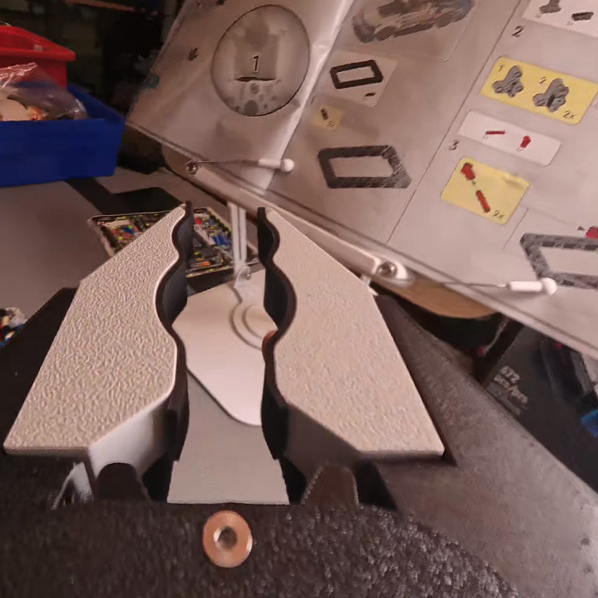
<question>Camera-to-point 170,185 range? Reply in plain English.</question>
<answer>About 685 millimeters.</answer>
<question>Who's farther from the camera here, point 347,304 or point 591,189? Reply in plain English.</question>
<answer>I think point 591,189.</answer>
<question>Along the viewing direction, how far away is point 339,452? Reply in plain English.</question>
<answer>71 millimeters or so.</answer>
